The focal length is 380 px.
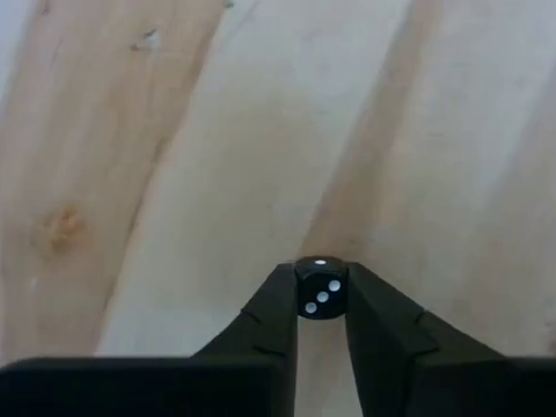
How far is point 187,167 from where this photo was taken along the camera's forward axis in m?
0.103

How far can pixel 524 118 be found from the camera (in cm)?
10.6

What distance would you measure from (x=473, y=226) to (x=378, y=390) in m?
0.063

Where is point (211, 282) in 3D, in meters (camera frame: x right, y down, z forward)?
(-0.019, 0.021, 0.110)

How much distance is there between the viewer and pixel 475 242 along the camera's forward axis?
4.45 inches

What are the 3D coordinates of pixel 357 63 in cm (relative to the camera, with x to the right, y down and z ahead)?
(2.1, -3.9, 10.0)

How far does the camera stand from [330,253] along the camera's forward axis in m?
0.111

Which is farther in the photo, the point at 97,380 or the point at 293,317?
the point at 293,317

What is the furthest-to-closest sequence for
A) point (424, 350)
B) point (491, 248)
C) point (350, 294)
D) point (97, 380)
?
point (491, 248) → point (350, 294) → point (424, 350) → point (97, 380)

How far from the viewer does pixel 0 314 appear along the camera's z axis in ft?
0.353

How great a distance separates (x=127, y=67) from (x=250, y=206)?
48 mm

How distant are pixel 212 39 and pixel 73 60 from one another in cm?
3.5

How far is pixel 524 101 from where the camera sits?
0.105 meters

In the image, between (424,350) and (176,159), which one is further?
(176,159)

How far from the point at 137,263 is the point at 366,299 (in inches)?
2.56

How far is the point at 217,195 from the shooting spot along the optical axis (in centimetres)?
10.5

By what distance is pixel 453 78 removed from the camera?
0.103 meters
